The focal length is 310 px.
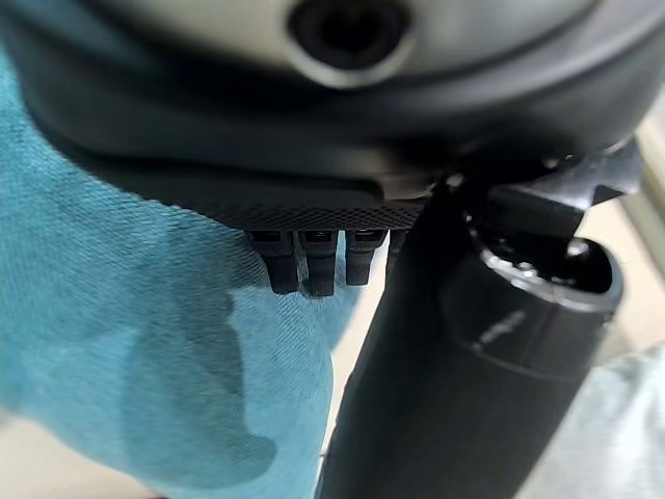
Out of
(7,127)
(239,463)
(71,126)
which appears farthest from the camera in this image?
(239,463)

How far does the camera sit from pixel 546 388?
6.8 cm

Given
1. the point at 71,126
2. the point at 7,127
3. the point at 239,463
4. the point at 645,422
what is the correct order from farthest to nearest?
the point at 645,422 > the point at 239,463 > the point at 7,127 > the point at 71,126

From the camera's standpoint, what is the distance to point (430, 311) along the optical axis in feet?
0.225

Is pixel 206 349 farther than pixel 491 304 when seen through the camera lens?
Yes

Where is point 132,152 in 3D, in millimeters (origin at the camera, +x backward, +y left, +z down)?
(-63, 43, -22)

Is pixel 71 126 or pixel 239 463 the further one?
pixel 239 463

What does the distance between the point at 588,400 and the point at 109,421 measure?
446 mm

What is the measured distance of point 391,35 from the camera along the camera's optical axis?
0.152ft

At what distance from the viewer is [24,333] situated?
156mm

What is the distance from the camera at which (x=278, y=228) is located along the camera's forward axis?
3.75 inches

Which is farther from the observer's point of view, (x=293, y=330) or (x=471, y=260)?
(x=293, y=330)

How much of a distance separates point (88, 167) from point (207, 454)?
181 millimetres

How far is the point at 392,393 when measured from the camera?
80 millimetres

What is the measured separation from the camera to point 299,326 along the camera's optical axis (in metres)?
0.176

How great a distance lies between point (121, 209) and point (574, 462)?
18.23 inches

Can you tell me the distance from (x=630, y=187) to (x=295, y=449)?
0.679 ft

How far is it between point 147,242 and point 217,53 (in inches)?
4.70

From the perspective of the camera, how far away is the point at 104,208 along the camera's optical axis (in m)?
0.132

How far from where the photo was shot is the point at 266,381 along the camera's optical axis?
0.179m

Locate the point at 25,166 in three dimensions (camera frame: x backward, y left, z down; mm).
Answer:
(-127, 133, -39)

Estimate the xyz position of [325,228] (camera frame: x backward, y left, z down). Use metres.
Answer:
(-0.097, 0.007, -0.010)

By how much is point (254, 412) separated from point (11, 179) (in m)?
0.159
